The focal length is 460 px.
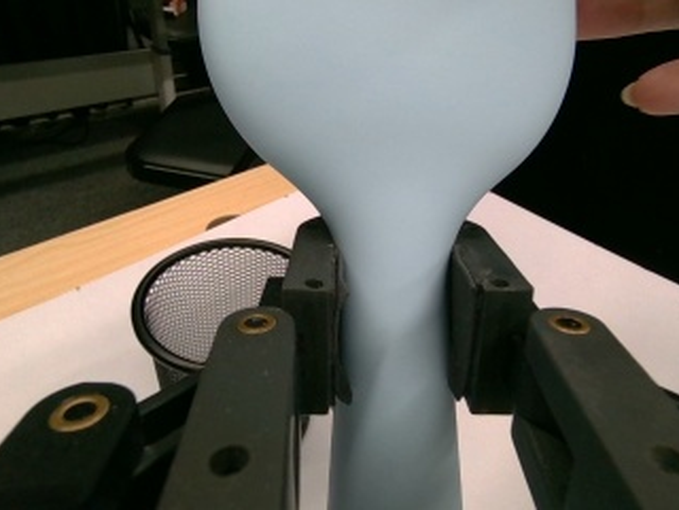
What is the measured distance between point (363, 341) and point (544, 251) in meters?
0.40

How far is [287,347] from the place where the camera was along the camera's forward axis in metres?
0.07

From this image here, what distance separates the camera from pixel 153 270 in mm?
227

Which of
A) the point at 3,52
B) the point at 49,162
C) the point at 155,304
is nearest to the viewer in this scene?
the point at 155,304

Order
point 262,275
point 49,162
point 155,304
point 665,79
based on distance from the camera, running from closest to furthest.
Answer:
point 665,79
point 155,304
point 262,275
point 49,162

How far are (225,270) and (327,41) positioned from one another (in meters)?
0.19

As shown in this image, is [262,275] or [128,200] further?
[128,200]

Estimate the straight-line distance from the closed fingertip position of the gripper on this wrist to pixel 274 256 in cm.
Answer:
14.9

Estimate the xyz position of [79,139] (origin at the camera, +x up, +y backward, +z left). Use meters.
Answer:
(0.453, -1.836, 1.016)

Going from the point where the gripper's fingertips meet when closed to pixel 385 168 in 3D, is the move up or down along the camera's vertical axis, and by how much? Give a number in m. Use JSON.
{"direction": "up", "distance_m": 0.018}

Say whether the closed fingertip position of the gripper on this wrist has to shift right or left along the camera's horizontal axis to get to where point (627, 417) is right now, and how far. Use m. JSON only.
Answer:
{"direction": "right", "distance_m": 0.020}

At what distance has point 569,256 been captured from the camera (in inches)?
17.29

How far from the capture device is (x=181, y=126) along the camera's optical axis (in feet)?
3.51

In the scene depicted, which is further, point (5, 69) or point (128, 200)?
point (128, 200)

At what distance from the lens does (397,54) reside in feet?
0.26

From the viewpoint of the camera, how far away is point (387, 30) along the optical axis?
7.7 cm

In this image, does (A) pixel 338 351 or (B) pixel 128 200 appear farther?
(B) pixel 128 200

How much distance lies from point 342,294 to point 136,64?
5.650 ft

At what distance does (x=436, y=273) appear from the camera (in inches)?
3.70

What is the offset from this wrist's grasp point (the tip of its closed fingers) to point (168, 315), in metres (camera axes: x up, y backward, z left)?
(-0.029, -0.127, 0.101)

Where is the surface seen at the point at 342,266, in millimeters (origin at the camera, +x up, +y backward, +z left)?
(-2, -96, -1)

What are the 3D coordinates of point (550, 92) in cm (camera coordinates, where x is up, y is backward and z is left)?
(3.1, -8.6, -4.0)

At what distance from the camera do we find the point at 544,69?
0.08 metres

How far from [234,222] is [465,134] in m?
0.36

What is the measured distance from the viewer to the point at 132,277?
0.36m

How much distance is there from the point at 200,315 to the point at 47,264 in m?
0.22

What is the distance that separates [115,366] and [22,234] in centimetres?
133.0
